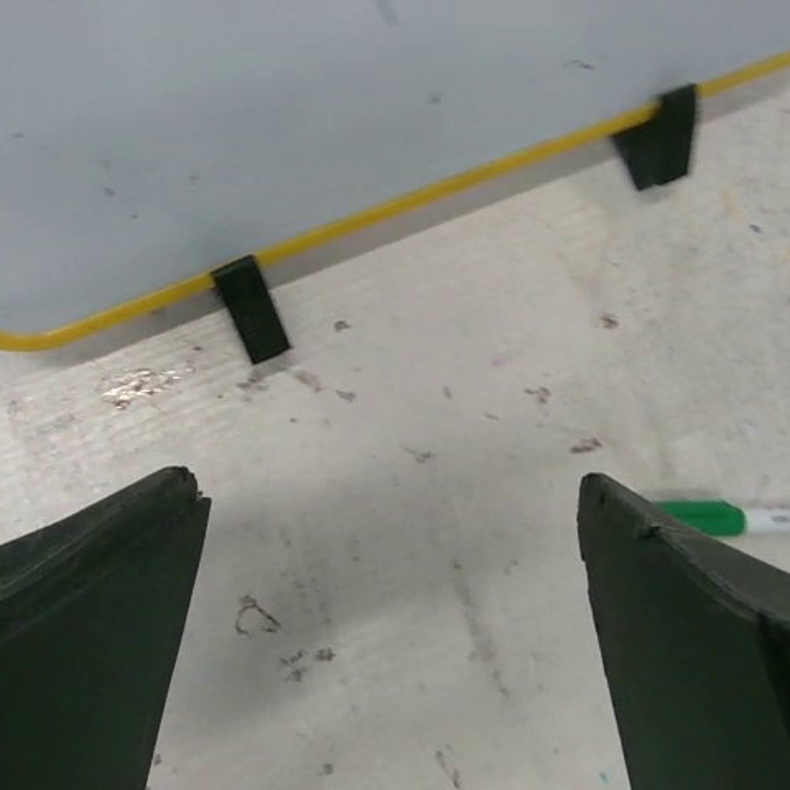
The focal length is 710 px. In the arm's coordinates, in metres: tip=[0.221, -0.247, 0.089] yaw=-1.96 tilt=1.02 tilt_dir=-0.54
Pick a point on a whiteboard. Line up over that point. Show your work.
Whiteboard: pixel (92, 147)
Spot straight below the gripper: (339, 485)
Error right in the picture ≈ -0.065 m
Error up in the picture ≈ 0.075 m
Picture right, in the arm's axes = (cos(yaw), sin(yaw)) = (cos(-1.96), sin(-1.96)) = (-0.379, -0.925)
Picture up, in the arm's axes = (-sin(yaw), cos(yaw)) = (0.925, -0.379)
Move = error right × picture right + error up × picture up = -0.065 × (-0.379, -0.925) + 0.075 × (0.925, -0.379) = (0.094, 0.032) m
Goal = tip + move = (0.221, -0.247) + (0.094, 0.032) = (0.315, -0.215) m
Length of the move = √(0.094² + 0.032²) = 0.099 m
Already lined up (within 0.02 m)? 0.099 ≥ 0.02, so no
